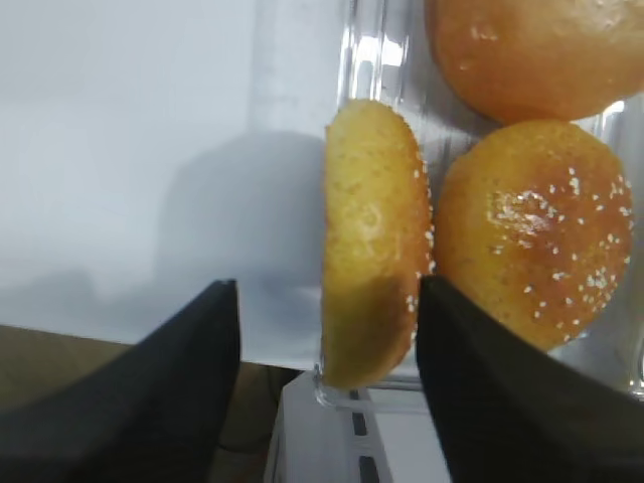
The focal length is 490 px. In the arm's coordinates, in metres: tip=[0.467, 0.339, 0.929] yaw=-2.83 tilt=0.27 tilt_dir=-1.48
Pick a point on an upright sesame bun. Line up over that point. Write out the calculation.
Upright sesame bun: at (374, 243)
Going straight down, the gripper lands at: (325, 323)
Error right in the image ≈ 0.013 m
Error up in the image ≈ 0.021 m
Image right, in the arm's axes = (cos(yaw), sin(yaw)) = (cos(-2.83), sin(-2.83)) = (-0.952, -0.307)
Image up, in the arm's axes = (-sin(yaw), cos(yaw)) = (0.307, -0.952)
Move = error right * image right + error up * image up = 0.013 * (-0.952, -0.307) + 0.021 * (0.307, -0.952) = (-0.006, -0.024) m
New position = tip + move = (0.467, 0.339) + (-0.006, -0.024) = (0.461, 0.315) m
Distance to move = sqrt((-0.006)^2 + (-0.024)^2) = 0.025 m
Lined up before moving (within 0.02 m)? 0.025 >= 0.02, so no
